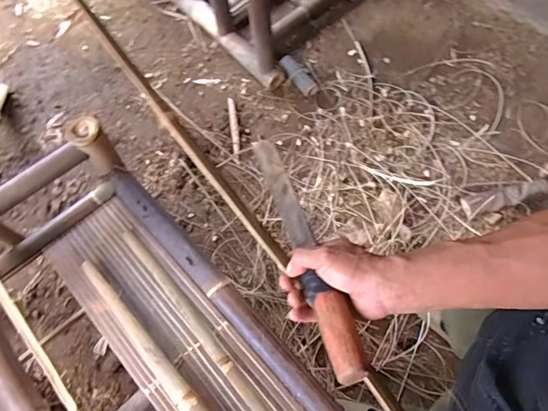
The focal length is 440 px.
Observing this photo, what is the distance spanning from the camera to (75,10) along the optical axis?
1.885 meters

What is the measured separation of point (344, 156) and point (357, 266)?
3.832 ft

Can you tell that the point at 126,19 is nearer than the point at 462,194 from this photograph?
No

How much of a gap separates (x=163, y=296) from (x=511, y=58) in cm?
154.3

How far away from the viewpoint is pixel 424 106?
64.12 inches

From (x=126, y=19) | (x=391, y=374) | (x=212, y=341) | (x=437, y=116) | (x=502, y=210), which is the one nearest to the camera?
(x=212, y=341)

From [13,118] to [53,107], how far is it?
0.152m

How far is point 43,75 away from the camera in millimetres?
1711

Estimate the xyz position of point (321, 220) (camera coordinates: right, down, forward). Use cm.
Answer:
(15.6, 5.0, 146.6)

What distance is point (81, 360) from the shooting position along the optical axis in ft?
4.378

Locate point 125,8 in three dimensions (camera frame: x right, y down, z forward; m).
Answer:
(-0.620, -0.825, 1.851)

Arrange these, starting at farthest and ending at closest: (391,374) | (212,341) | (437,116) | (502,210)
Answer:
(437,116) > (502,210) > (391,374) > (212,341)

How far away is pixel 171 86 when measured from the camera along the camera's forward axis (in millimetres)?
1691

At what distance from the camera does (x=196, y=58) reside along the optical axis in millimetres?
1741

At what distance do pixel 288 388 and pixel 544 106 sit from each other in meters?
1.354

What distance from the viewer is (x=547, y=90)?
5.281 ft

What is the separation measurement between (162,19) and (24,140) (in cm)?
71.7

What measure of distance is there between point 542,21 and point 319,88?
2.966ft

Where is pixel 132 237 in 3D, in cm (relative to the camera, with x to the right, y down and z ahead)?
(-36.3, 8.3, 113.7)

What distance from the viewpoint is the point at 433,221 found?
1.428 m

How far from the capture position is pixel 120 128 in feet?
5.351

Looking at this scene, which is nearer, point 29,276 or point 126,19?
point 29,276

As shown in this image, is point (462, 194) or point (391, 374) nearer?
point (391, 374)
